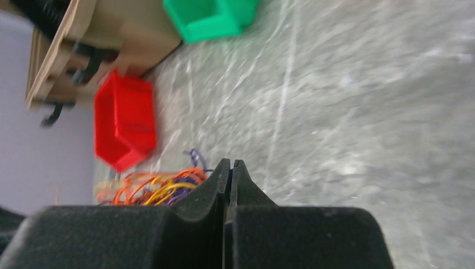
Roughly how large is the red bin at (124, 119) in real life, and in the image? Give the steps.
Actual size ~ 18.5 cm
Edges: (124, 76), (126, 169)
Apparent size = sqrt((126 - 124)**2 + (169 - 76)**2) = 93 px
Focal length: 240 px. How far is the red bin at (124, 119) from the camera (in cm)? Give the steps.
Depth = focal length * actual size / apparent size = 240 * 18.5 / 93 = 47.7 cm
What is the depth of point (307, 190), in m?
0.254
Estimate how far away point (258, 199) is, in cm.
8.4
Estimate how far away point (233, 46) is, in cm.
35.7
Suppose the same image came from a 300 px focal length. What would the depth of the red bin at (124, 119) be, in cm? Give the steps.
Depth = focal length * actual size / apparent size = 300 * 18.5 / 93 = 59.7 cm
